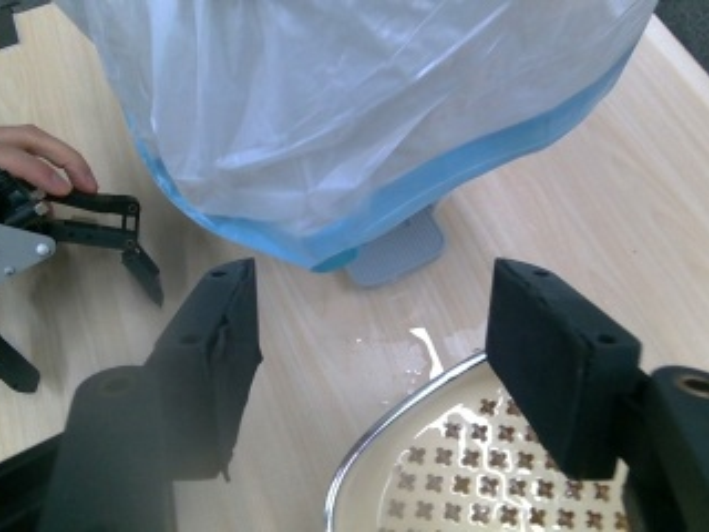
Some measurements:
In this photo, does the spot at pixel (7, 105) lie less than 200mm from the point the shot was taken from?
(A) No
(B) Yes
A
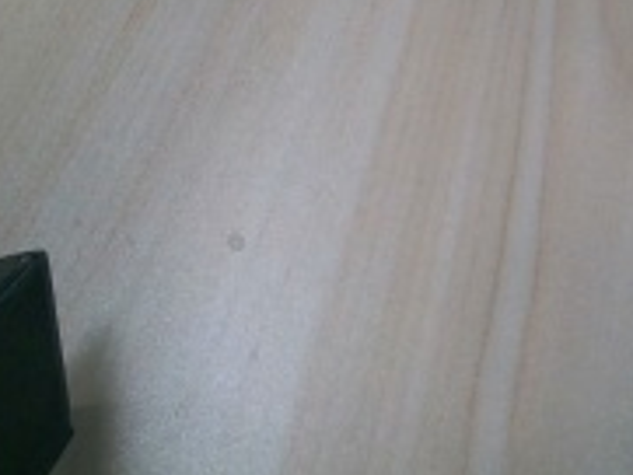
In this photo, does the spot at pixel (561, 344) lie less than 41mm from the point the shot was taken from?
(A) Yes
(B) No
B
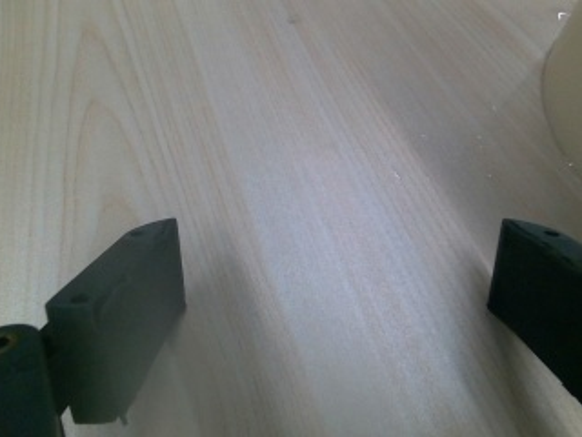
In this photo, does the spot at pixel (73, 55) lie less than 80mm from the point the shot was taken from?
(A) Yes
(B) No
B
